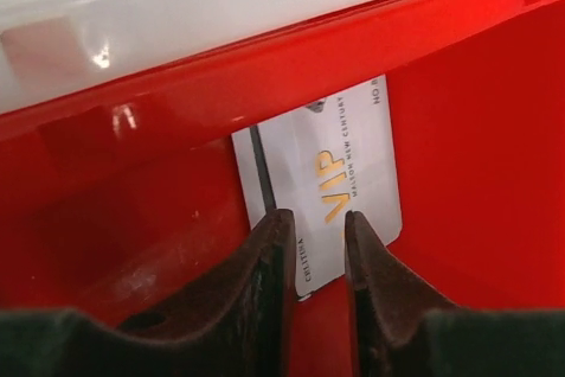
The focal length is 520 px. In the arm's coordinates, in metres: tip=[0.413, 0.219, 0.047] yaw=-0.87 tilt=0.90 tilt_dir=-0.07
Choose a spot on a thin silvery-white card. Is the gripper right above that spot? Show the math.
Thin silvery-white card: at (328, 140)
Spot straight below the gripper: (270, 197)
Offset right in the image ≈ 0.024 m
Offset up in the image ≈ 0.015 m
Image right, in the arm's axes = (cos(yaw), sin(yaw)) = (cos(-0.87), sin(-0.87)) = (0.645, -0.764)
Image up, in the arm's axes = (-sin(yaw), cos(yaw)) = (0.764, 0.645)
Move = offset right · image right + offset up · image up = 0.024 · (0.645, -0.764) + 0.015 · (0.764, 0.645) = (0.027, -0.009) m
New position = tip + move = (0.413, 0.219) + (0.027, -0.009) = (0.440, 0.210) m
Length of the move = √(0.027² + (-0.009)²) = 0.028 m
Lined up (within 0.02 m)? 0.028 ≥ 0.02, so no
